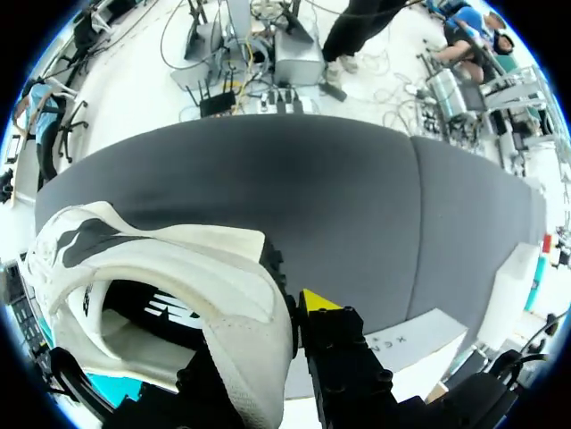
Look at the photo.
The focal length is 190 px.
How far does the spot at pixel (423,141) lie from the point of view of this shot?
24.9 cm
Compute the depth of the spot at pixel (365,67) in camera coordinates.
95.6 cm
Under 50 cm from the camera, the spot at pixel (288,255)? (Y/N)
Y
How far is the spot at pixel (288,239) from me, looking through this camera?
24.2 cm
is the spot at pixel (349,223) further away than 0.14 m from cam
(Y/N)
Y
